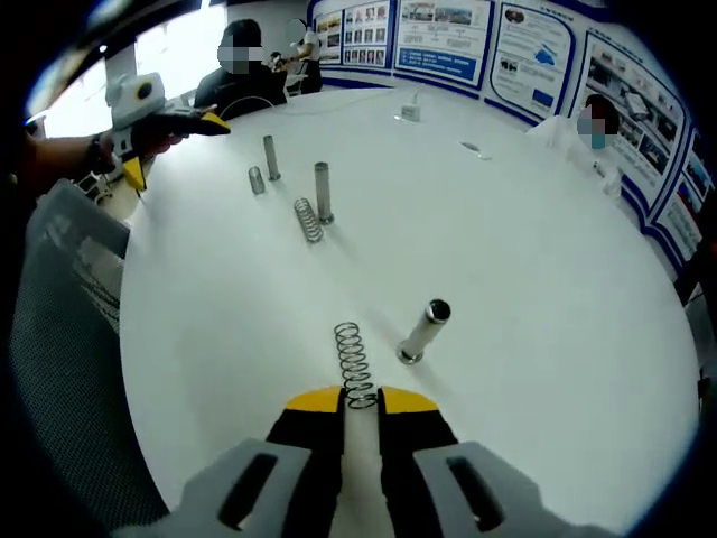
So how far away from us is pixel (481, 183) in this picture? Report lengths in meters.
That's 0.291 m.
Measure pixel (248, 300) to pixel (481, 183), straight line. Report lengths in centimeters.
Around 32.5 cm, point to point.
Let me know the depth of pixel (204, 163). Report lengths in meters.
It's roughly 0.316 m from the lens.
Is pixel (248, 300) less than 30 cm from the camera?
yes
